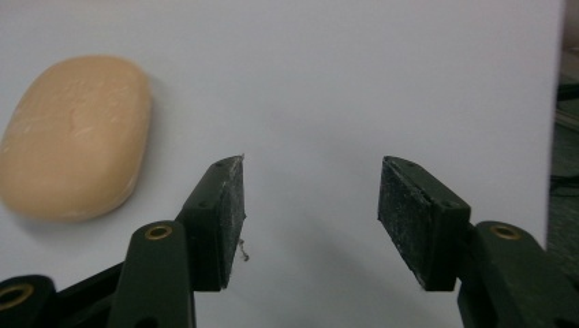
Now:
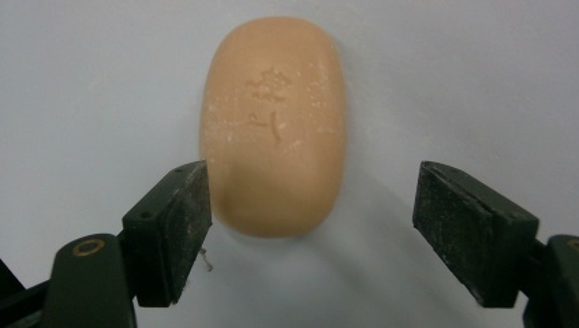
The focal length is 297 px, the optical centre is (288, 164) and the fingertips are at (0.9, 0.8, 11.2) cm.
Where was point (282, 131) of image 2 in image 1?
[78, 121]
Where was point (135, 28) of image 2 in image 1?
out of view
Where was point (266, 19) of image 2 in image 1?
[86, 56]
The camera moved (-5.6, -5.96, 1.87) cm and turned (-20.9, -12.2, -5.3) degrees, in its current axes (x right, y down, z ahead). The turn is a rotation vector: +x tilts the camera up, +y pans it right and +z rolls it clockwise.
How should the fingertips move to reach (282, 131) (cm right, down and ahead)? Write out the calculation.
In image 1: (78, 121)
Lens distortion: small
Corrected for the turn = (78, 121) rotated by (20.9, 12.2, 5.3) degrees = (151, -6)
Parallax in y = -6 - 131 = -137 px
Pixels from centre = -6 - 164 = -170 px
Depth = (focal length × move down - pixels from centre × move ahead) / parallax = (297 × (-5.96) - (-170) × 1.87) / (-137) = (-1770.12 - (-317.9)) / (-137) = -1452.22 / (-137) = 10.6 cm
Right of the camera = (x - centre x) × depth / focal length = (282 - 288) × 10.6 / 297 = -0.2 cm
Down from the camera = (y - centre y) × depth / focal length = (131 - 164) × 10.6 / 297 = -1.2 cm
Offset = (right, down, depth) - fingertips = (-0.2, -1.2, 10.6) - (0.9, 0.8, 11.2) = (-1.1, -2.0, -0.6) cm
Between the fingers? no
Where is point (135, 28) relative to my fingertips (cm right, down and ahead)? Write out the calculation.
In image 1: out of view, so can't triangulate
Depth by eye ≈ 15.5 cm
Right of the camera = (x - centre x) × depth / focal length = (135 - 288) × 15.5 / 297 = -8.0 cm
Down from the camera = (y - centre y) × depth / focal length = (28 - 164) × 15.5 / 297 = -7.1 cm
Offset = (right, down, depth) - fingertips = (-8.0, -7.1, 15.5) - (0.9, 0.8, 11.2) = (-8.9, -7.9, 4.3) cm
Between the fingers? no
